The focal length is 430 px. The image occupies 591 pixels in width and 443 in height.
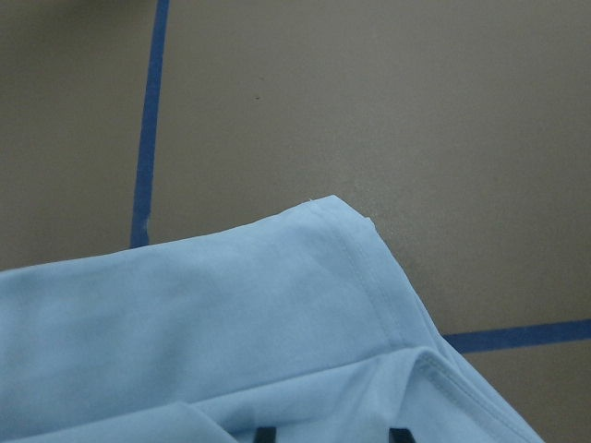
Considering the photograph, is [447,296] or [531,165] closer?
[447,296]

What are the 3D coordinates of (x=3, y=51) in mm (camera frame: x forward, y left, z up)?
(326, 225, 130)

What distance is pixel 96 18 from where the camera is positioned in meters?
0.35

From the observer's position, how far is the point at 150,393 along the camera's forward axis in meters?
0.19

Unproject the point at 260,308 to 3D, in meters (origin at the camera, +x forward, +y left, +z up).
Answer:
(0.211, 0.018, -0.044)

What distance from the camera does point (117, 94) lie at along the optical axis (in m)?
0.30

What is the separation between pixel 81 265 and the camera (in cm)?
22.4

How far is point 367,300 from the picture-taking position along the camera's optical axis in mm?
217

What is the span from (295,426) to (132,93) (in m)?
0.24

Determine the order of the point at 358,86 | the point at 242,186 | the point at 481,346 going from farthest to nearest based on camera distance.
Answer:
1. the point at 358,86
2. the point at 242,186
3. the point at 481,346

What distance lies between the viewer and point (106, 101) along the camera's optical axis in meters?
0.30

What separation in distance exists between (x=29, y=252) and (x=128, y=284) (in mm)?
64

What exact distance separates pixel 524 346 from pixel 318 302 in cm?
10.5

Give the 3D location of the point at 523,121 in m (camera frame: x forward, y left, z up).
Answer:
(0.302, -0.160, 0.070)

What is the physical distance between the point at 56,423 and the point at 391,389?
5.74 inches

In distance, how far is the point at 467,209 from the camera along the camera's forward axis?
0.26 metres

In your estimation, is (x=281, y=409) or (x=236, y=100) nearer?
(x=281, y=409)

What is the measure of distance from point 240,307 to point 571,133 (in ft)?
0.84

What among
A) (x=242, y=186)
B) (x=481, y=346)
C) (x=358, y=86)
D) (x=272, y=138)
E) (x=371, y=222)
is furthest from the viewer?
(x=358, y=86)

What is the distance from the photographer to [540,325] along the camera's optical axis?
219mm

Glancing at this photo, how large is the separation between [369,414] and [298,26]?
0.30m

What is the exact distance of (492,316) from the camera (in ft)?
0.72

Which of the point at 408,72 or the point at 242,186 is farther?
the point at 408,72
